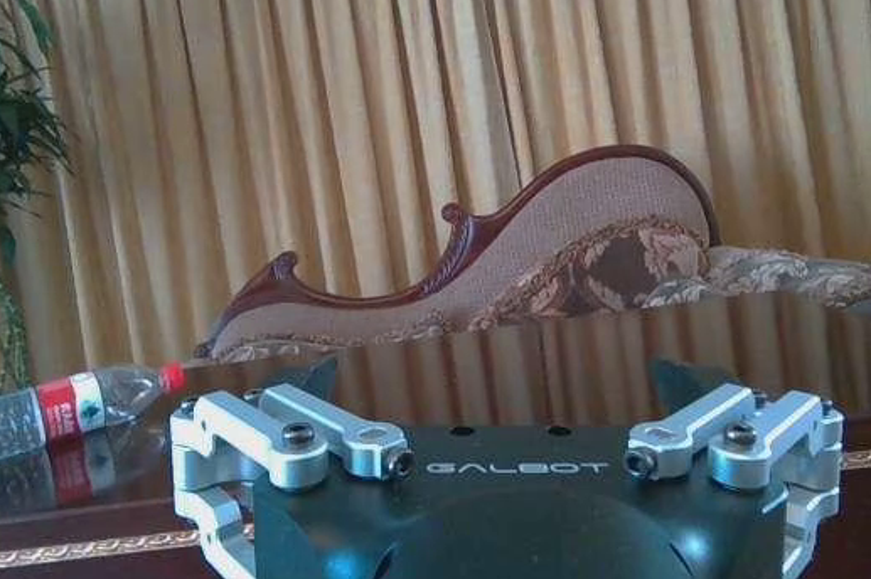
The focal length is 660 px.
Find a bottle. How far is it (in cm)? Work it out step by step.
Position in the image: (22, 421)
Opposite edges: (67, 378), (82, 434)
Size in the image = sqrt((82 - 67)^2 + (434 - 378)^2) = 58 px
True size ≈ 6.2 cm
Depth = focal length * true size / size in the image = 660 * 6.2 / 58 = 70.6 cm
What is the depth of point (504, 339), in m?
0.847
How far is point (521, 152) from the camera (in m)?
2.588
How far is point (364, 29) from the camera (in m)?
2.604
